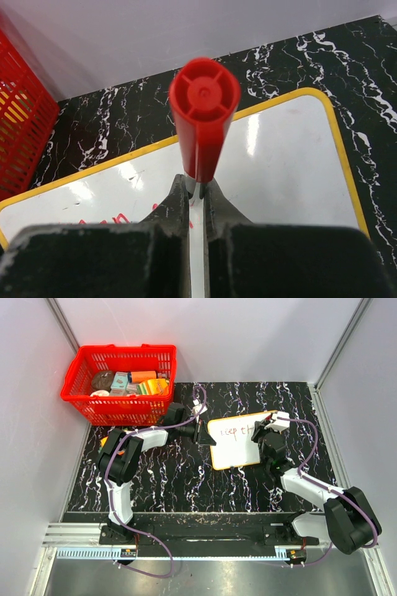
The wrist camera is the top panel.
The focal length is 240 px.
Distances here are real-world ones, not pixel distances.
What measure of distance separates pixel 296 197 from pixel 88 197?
168 mm

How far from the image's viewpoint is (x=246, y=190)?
0.194 m

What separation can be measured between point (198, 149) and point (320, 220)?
0.178 metres

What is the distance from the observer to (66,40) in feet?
1.576

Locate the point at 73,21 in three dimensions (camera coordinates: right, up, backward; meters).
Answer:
(-0.242, 0.245, -0.453)

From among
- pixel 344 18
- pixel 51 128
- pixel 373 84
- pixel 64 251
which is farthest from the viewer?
pixel 51 128

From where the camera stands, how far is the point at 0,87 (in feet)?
1.360

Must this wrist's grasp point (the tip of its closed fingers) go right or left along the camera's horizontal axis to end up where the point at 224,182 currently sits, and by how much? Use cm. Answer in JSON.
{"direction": "right", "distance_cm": 2.1}

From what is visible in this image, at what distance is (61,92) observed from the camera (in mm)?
583

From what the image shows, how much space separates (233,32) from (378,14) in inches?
11.38

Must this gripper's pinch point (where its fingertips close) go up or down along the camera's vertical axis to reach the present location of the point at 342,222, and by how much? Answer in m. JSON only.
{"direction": "down", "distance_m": 0.039}

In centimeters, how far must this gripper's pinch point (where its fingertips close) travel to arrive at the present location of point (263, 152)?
6.7

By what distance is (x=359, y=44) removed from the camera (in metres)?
0.445

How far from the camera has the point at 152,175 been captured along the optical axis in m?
0.194

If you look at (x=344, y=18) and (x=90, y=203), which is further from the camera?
(x=344, y=18)

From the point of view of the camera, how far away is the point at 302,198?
0.195m

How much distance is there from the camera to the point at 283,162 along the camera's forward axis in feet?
0.623

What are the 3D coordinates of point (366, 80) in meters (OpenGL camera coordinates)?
(0.271, 0.116, -0.393)

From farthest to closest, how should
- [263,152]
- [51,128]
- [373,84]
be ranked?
1. [51,128]
2. [373,84]
3. [263,152]

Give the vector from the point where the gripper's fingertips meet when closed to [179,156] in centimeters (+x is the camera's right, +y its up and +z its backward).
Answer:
(-1.5, 1.5, -4.2)

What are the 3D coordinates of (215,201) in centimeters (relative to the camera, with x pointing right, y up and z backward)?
(0.6, -2.1, -10.3)

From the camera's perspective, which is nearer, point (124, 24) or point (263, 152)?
point (263, 152)

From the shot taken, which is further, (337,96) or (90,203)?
(337,96)

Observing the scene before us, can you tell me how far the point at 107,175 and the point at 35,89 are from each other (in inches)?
16.96

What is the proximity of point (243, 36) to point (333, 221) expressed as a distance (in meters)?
0.425

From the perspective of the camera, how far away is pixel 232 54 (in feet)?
1.730

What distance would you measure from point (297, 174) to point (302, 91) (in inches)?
2.52
